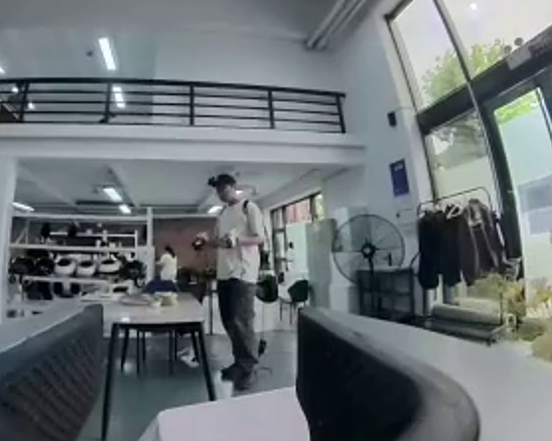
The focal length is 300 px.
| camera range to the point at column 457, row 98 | 331 centimetres |
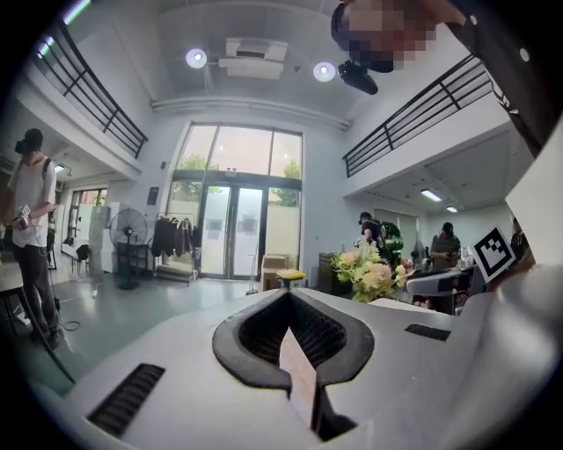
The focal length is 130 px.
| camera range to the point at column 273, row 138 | 354 centimetres |
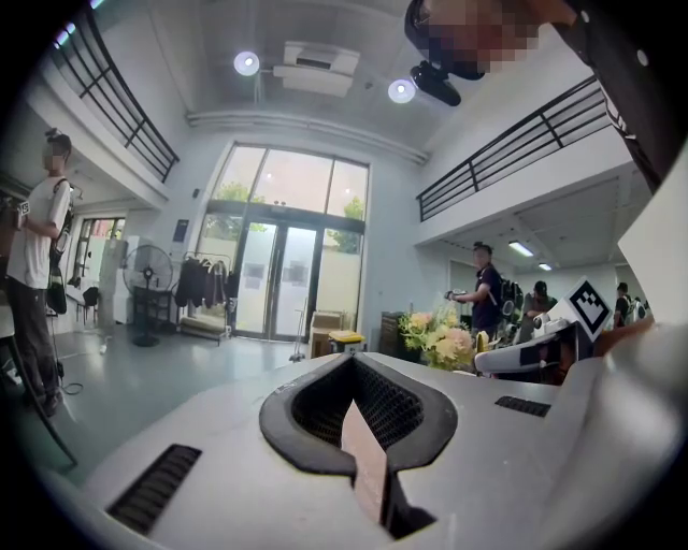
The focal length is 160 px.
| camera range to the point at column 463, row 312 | 387 centimetres |
